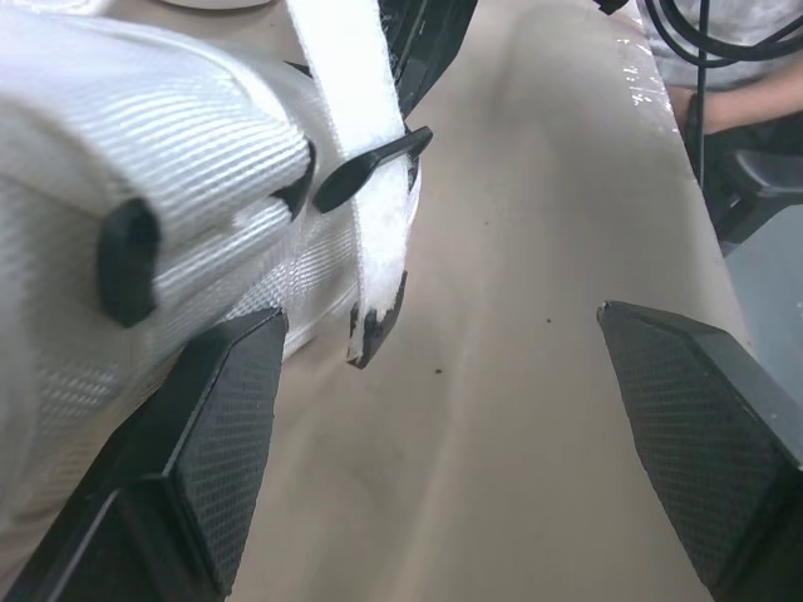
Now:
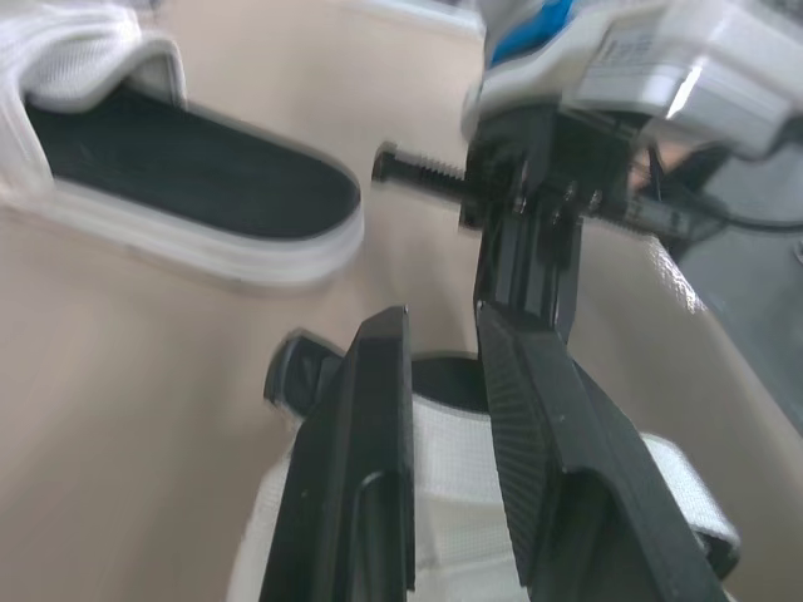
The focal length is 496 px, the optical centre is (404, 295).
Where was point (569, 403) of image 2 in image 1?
on the gripper
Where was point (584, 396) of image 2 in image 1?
on the gripper
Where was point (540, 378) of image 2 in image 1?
on the gripper
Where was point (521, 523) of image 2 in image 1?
on the gripper
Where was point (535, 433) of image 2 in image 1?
on the gripper
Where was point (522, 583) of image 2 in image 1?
on the gripper
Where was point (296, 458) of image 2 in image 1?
on the gripper
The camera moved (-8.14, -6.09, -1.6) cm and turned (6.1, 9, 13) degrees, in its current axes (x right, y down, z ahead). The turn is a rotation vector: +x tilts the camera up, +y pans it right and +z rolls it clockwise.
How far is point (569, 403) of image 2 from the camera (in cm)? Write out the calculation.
In image 1: it moves with the camera, so can't triangulate
Depth ≈ 6.4 cm
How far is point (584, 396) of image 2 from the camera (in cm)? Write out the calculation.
In image 1: it moves with the camera, so can't triangulate
Depth ≈ 6.6 cm
